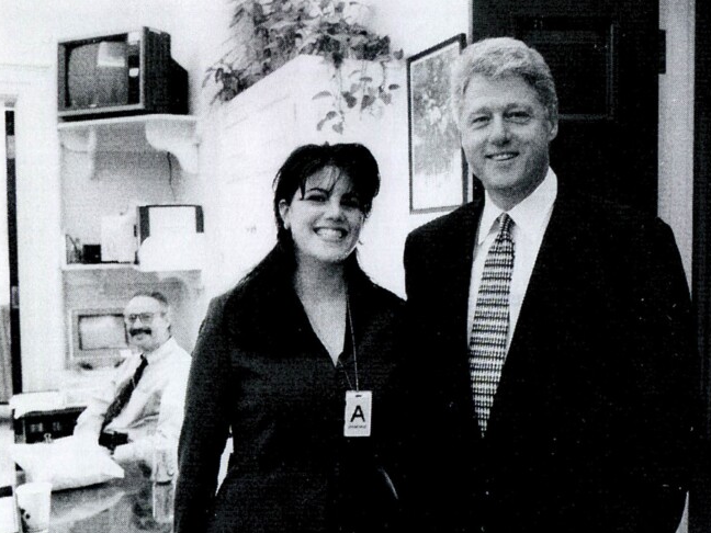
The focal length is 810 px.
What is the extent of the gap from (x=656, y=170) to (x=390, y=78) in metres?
1.08

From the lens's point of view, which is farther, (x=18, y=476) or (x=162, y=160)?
(x=162, y=160)

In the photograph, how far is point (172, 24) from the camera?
4187 millimetres

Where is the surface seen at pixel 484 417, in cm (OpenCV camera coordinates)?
(24, 28, 149)

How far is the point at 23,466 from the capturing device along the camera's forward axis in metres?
2.22

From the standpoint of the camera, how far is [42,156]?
410 centimetres

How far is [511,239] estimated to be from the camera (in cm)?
157

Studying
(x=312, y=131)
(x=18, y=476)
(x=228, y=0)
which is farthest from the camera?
(x=228, y=0)

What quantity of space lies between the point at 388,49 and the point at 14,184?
2.22 meters

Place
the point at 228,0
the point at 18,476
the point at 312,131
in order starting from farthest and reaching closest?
the point at 228,0 > the point at 312,131 > the point at 18,476

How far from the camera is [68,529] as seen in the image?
1931 mm

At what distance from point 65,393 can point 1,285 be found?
4782 millimetres

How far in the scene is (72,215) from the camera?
425 centimetres

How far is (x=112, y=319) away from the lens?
423cm

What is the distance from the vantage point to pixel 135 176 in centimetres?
441

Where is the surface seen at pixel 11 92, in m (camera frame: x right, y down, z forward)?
(-1.70, -0.86, 4.03)

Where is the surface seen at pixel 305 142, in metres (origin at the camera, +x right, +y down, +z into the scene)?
(-0.17, -0.43, 2.82)

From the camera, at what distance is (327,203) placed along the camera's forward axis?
1.59 metres

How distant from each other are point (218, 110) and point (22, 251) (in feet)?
4.12

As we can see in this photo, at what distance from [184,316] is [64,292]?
24.6 inches

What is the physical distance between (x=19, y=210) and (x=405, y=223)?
222 centimetres

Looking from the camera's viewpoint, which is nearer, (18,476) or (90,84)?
(18,476)

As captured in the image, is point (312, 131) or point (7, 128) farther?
point (7, 128)
